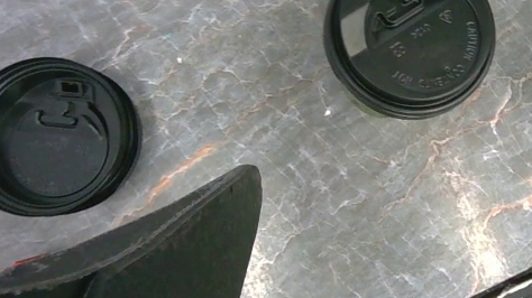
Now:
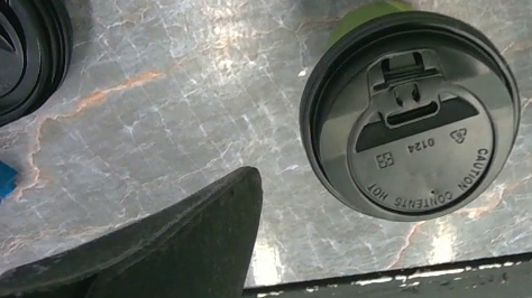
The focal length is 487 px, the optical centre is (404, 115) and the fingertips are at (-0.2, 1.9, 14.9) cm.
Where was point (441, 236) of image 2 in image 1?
[509, 238]
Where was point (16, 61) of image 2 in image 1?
[101, 145]
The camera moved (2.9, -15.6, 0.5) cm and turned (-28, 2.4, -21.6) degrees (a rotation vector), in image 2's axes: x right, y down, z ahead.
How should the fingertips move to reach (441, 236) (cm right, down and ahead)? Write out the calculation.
Match in image 1: (509, 238)
Lens distortion: small
Without the rotation = (509, 238) rotated by (28, -2.4, 21.6) degrees = (479, 27)
Shift in y = 27 − 236 = -209 px
Pixels from centre = 27 − 115 = -88 px
Depth = (focal length × move down − pixels from centre × move ahead) / shift = (487 × (-15.6) − (-88) × 0.5) / (-209) = (-7597.2 − (-44)) / (-209) = -7553.2 / (-209) = 36.1 cm
Right of the camera = (x − centre x) × depth / focal length = (441 − 404) × 36.1 / 487 = 2.7 cm
Down from the camera = (y − centre y) × depth / focal length = (236 − 115) × 36.1 / 487 = 9.0 cm
Offset = (right, down, depth) − fingertips = (2.7, 9.0, 36.1) − (-0.2, 1.9, 14.9) = (2.9, 7.1, 21.2) cm
Would closing now pinch that exact spot? no
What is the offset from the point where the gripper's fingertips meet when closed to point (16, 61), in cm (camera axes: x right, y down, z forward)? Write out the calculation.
Match in image 1: (101, 145)
Lens distortion: small
Without the rotation = (101, 145) rotated by (28, -2.4, 21.6) degrees = (81, -254)
Shift in y = -254 − 61 = -315 px
Pixels from centre = -254 − 115 = -369 px
Depth = (focal length × move down − pixels from centre × move ahead) / shift = (487 × (-15.6) − (-369) × 0.5) / (-315) = (-7597.2 − (-184.5)) / (-315) = -7412.7 / (-315) = 23.5 cm
Right of the camera ≈ -19.0 cm
Down from the camera ≈ -2.7 cm
Offset = (right, down, depth) − fingertips = (-19.0, -2.7, 23.5) − (-0.2, 1.9, 14.9) = (-18.8, -4.6, 8.6) cm
Would closing now pinch that exact spot? no
